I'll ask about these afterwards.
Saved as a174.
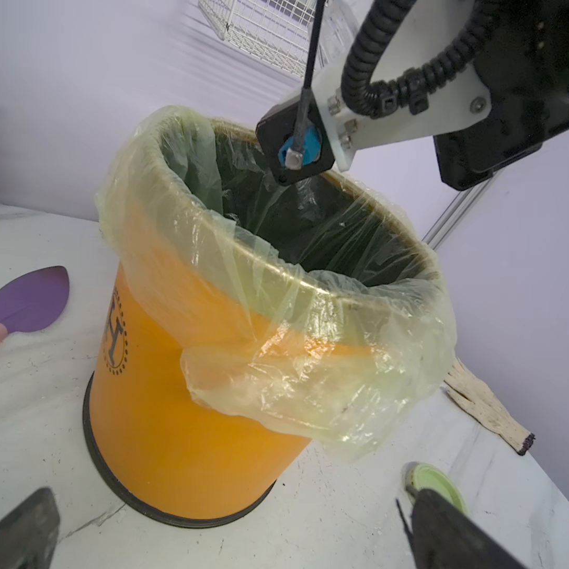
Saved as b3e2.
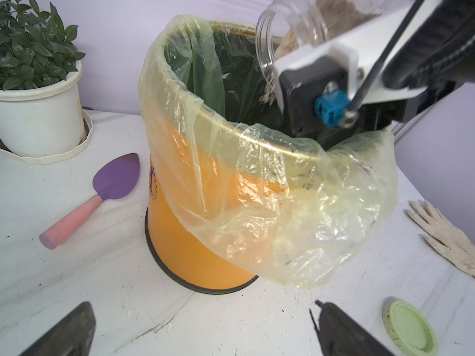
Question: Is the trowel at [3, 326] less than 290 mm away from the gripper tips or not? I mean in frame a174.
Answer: no

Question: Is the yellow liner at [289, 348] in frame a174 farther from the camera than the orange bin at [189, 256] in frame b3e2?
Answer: no

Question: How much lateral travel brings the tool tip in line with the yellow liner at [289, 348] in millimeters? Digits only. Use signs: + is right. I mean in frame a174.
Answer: 23

